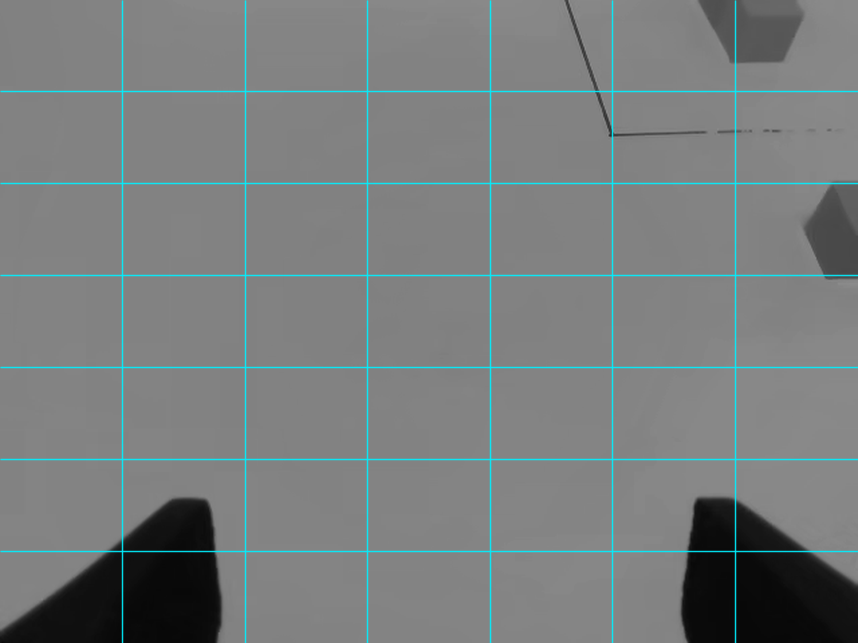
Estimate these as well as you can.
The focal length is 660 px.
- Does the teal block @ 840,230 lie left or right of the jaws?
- Confirmed: right.
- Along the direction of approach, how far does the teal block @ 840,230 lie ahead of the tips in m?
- It's 0.320 metres.
